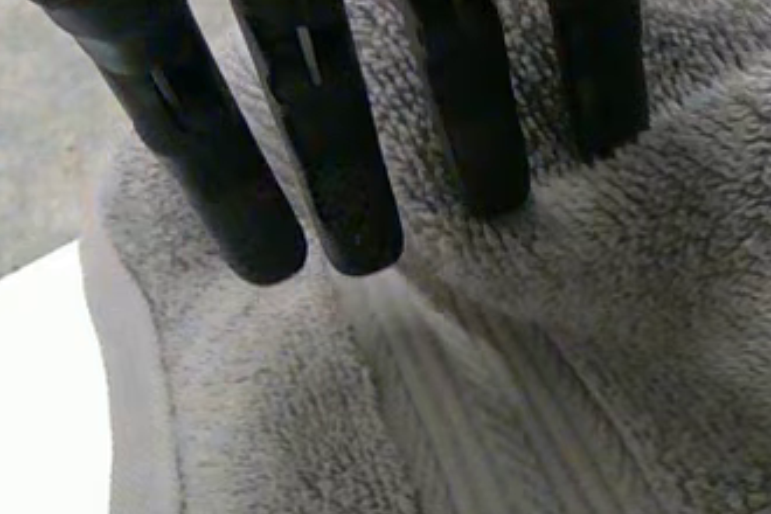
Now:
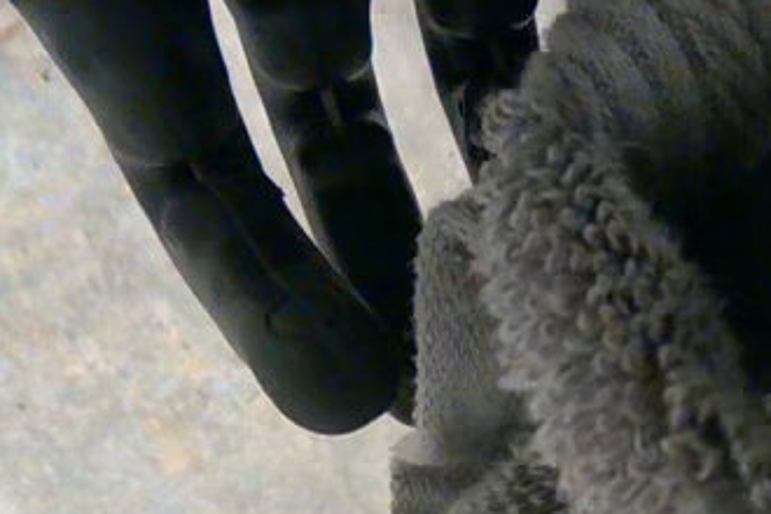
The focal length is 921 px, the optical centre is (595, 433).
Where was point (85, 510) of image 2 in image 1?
out of view
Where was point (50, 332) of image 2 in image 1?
out of view
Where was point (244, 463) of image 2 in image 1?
out of view
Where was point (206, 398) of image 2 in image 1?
out of view
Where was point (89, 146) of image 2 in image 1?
out of view
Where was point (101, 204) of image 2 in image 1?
out of view
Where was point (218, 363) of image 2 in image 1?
out of view
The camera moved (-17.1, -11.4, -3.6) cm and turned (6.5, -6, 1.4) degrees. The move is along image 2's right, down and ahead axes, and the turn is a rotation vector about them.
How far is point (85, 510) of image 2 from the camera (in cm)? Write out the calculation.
Same point in image 1: out of view, so can't triangulate
Depth ≈ 58.9 cm
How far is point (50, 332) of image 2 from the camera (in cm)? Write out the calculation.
Same point in image 1: out of view, so can't triangulate
Depth ≈ 55.9 cm
